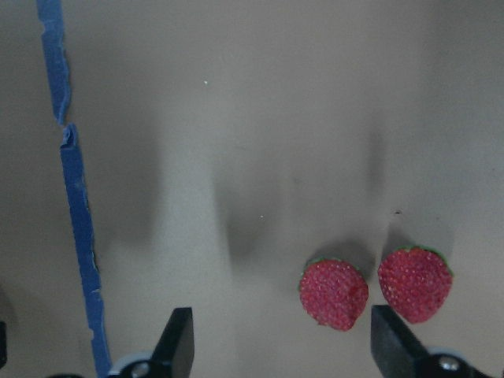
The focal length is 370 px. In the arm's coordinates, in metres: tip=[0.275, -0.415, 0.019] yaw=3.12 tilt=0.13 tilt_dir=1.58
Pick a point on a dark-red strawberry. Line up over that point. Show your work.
Dark-red strawberry: pixel (415, 277)
Spot straight below the gripper: (277, 290)
Offset right in the image ≈ 0.059 m
Offset up in the image ≈ 0.017 m
Image right, in the arm's axes = (cos(yaw), sin(yaw)) = (cos(3.12), sin(3.12)) = (-1.000, 0.022)
Image up, in the arm's axes = (-sin(yaw), cos(yaw)) = (-0.022, -1.000)
Move = offset right × image right + offset up × image up = 0.059 × (-1.000, 0.022) + 0.017 × (-0.022, -1.000) = (-0.059, -0.016) m
Goal = tip + move = (0.275, -0.415) + (-0.059, -0.016) = (0.216, -0.431) m
Distance to move = √((-0.059)² + (-0.016)²) = 0.061 m
Already lined up (within 0.02 m)? 0.061 ≥ 0.02, so no
